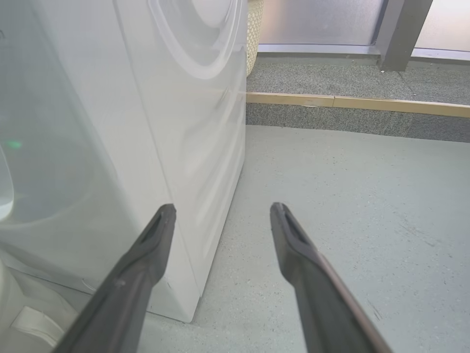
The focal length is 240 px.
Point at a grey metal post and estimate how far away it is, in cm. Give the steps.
Pixel: (396, 38)
Endpoints: (380, 27), (417, 37)
Span in the image = √((417 − 380)² + (37 − 27)²) = 38 px
True span ≈ 12.8 cm
Distance from the camera = focal length × true span / span in the image = 240 × 12.8 / 38 = 80.8 cm
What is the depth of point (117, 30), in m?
0.13
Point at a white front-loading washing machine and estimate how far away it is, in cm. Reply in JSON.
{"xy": [79, 94], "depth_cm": 11.7}
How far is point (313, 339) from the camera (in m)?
0.06
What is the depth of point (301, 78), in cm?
81.7
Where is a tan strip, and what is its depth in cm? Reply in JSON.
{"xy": [446, 109], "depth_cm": 65.7}
